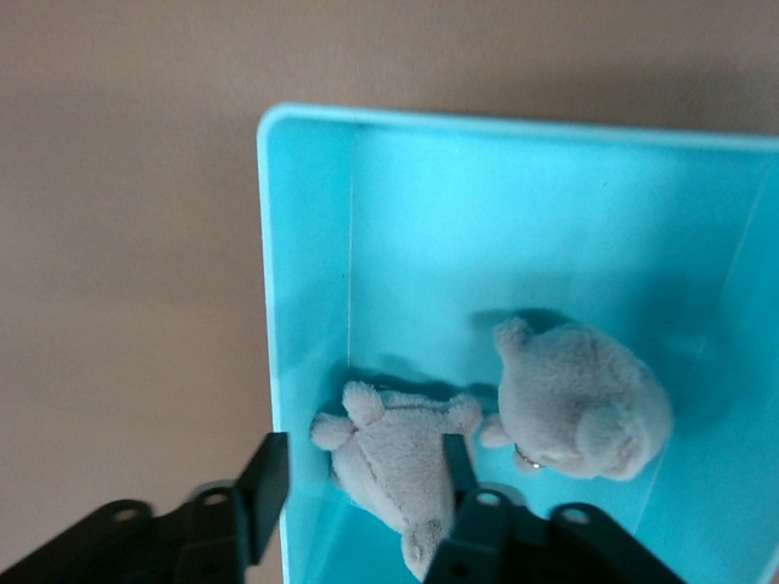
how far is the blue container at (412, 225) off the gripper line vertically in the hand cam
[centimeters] Up: 9.4 cm.
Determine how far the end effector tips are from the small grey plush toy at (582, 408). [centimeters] 12.5 cm.
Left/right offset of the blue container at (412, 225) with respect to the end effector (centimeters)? Right: 2.1 cm.
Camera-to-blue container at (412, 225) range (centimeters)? 28.5 cm.
